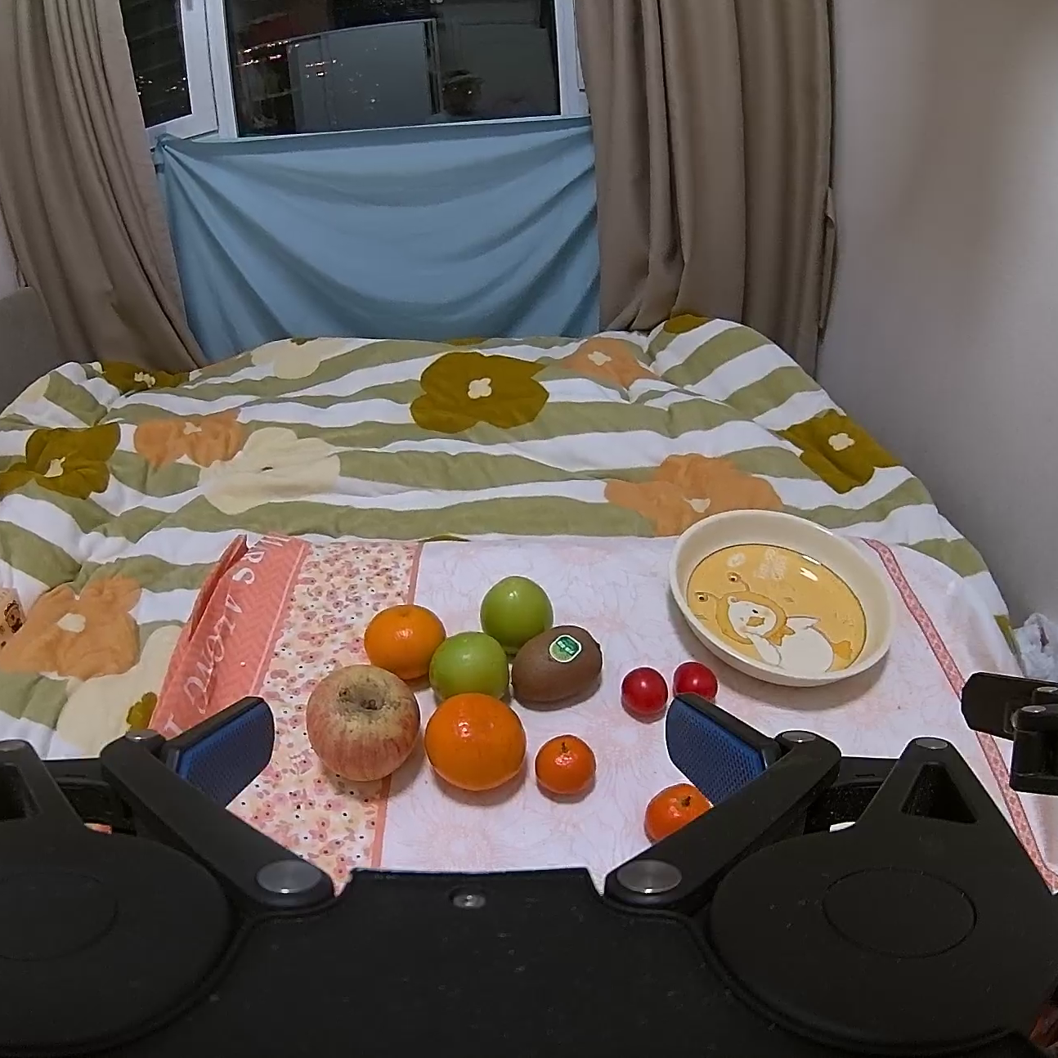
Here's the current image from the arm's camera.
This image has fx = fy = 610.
Which way does the pink floral cloth at (562, 568) need to move relative to the camera to reach the apple, farther or closer?
A) farther B) closer
B)
If the apple stays put, which way does the pink floral cloth at (562, 568) go to reach it, right or left?
A) right B) left
B)
I'm curious, is the apple narrower than 5.1 in?
A) Yes B) No
A)
Imagine someone sliding the apple over to the kiwi. Right or left, in the image?
A) left B) right
B)
